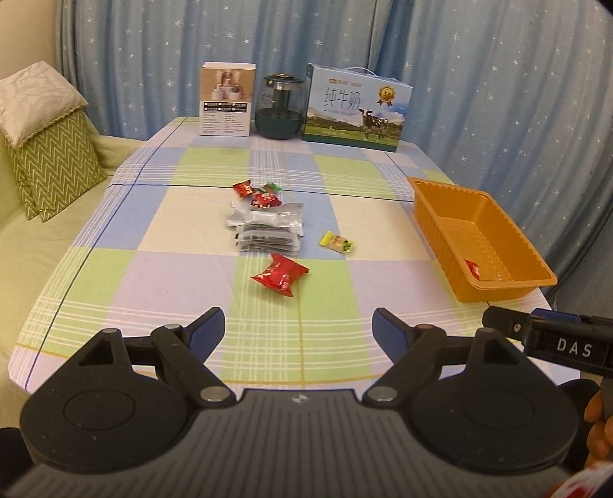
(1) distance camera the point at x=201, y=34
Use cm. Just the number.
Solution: 81.4
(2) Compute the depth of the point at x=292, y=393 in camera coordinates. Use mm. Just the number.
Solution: 61
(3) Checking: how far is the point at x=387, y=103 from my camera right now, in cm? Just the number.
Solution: 67.2
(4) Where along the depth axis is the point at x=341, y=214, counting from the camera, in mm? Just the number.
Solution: 483
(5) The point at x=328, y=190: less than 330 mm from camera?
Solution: no
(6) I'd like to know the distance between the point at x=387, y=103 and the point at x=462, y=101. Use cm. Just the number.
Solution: 36.4
